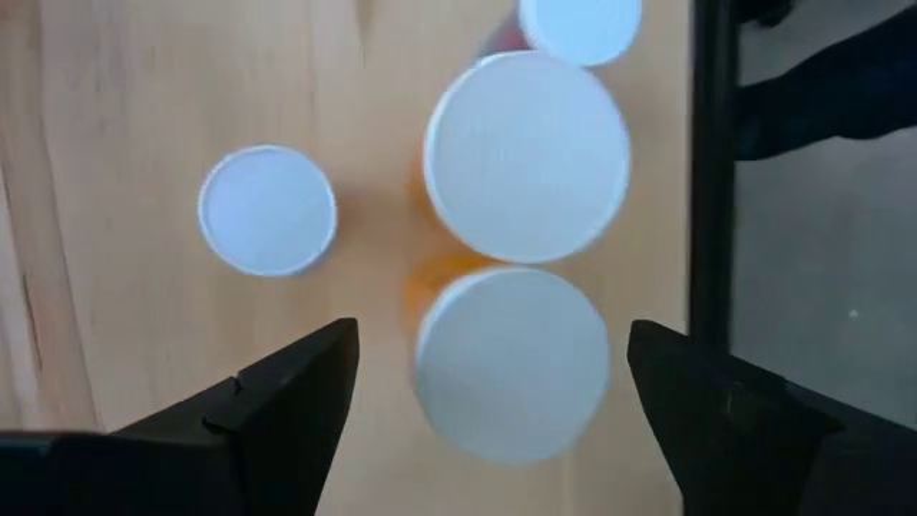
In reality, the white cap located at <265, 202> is 0.024 m wide.
